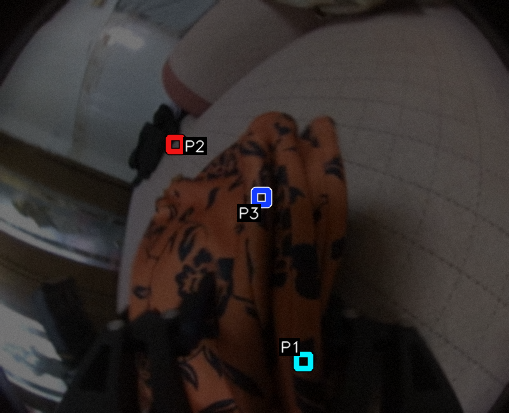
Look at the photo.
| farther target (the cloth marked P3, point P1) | cloth marked P3 |
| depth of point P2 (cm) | 48.9 |
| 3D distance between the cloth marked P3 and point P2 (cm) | 51.1 |
